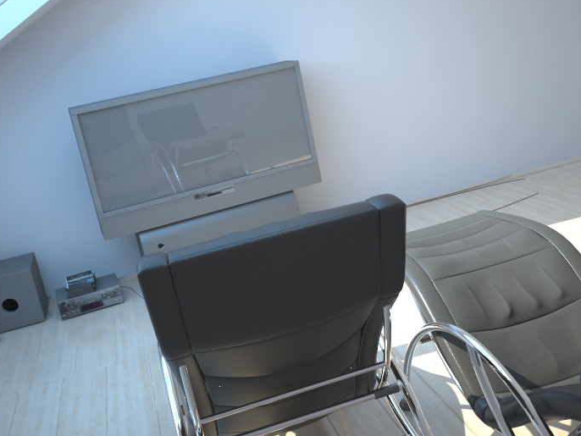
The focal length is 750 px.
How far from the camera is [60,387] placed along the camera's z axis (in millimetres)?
4365

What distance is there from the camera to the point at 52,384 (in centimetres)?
442

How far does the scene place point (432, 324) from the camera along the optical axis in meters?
2.75

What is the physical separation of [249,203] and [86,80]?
153 cm

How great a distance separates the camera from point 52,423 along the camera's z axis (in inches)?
156

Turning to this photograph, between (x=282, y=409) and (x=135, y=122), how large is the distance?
127 inches

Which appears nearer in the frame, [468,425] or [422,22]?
[468,425]

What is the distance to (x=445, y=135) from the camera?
645 cm

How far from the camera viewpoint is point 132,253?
6024mm

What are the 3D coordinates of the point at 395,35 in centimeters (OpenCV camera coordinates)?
(87, -151, 615)

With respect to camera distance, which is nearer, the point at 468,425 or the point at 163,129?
the point at 468,425

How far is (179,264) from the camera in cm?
193

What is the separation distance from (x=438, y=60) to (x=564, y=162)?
1578 millimetres

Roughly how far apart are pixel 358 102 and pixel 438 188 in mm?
1067

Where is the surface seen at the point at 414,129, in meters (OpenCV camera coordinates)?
(1.06, -0.75, 6.37)

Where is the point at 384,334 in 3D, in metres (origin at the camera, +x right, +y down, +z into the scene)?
(0.30, 0.37, 2.37)

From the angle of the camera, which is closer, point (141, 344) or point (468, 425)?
point (468, 425)

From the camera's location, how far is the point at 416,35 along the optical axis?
619 centimetres

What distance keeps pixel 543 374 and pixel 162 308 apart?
1504mm

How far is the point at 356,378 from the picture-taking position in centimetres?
269

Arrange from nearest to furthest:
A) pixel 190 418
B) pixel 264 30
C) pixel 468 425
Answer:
pixel 190 418
pixel 468 425
pixel 264 30

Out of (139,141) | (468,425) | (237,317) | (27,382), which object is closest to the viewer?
(237,317)

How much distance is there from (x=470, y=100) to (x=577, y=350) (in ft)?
13.0
